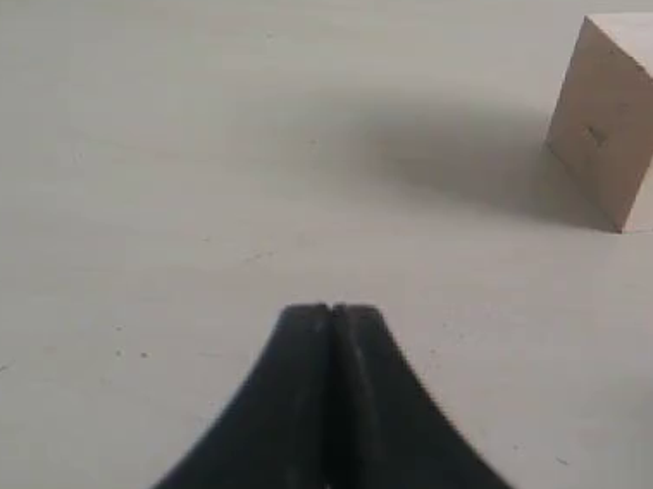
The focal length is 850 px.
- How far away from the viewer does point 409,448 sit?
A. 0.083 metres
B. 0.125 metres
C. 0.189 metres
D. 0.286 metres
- A.
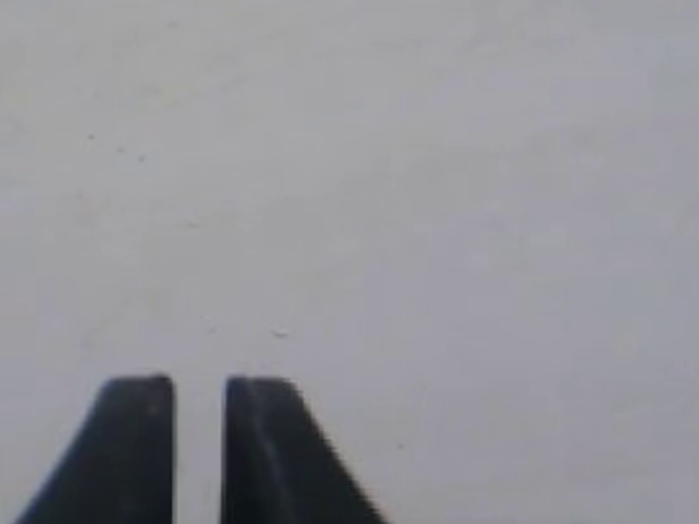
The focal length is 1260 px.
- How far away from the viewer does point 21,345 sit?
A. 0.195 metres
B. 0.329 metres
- B.
